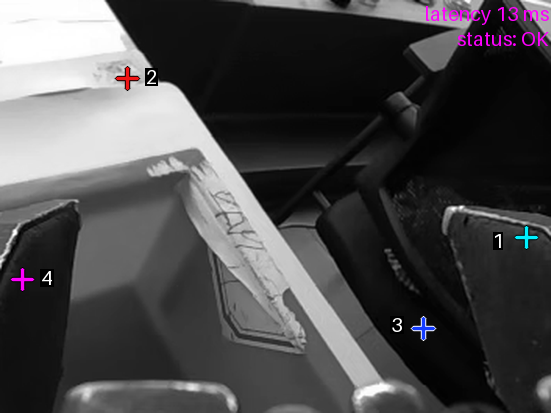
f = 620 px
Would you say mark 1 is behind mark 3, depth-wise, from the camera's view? No.
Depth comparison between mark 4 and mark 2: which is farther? mark 2
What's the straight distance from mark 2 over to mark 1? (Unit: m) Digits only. 0.345
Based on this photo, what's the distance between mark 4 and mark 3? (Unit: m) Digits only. 0.855
